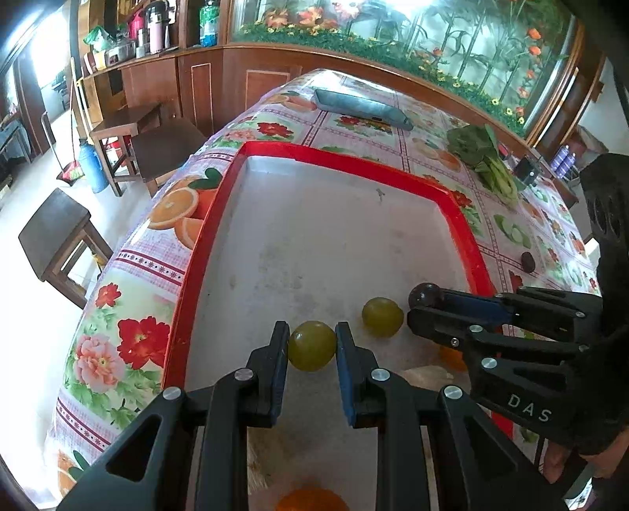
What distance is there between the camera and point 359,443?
106 mm

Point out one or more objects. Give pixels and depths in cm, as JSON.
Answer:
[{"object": "red-rimmed tray", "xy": [354, 165], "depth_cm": 19.4}, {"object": "dark purple fruit", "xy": [425, 295], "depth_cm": 14.2}, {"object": "green round fruit", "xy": [313, 346], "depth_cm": 10.8}, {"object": "phone", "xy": [362, 110], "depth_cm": 31.1}]

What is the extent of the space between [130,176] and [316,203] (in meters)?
1.42

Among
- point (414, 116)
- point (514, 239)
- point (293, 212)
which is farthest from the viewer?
point (414, 116)

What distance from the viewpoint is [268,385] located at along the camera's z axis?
2.95 inches

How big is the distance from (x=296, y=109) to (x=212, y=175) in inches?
7.17

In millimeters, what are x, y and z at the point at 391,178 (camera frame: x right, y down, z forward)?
(72, -80, 202)

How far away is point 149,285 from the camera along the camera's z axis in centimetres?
12.7

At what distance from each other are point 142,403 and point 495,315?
0.694 ft

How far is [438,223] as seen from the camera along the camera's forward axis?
0.21 metres

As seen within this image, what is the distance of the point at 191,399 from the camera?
0.07 metres

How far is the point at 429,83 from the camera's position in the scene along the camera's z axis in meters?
0.84

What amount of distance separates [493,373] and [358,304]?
0.10 m

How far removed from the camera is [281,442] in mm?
101

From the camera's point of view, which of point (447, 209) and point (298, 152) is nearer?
point (298, 152)

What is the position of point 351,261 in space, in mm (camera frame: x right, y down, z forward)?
(28, -3, 168)

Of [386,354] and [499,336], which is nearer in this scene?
[499,336]

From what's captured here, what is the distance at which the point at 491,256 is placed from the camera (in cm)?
21.5
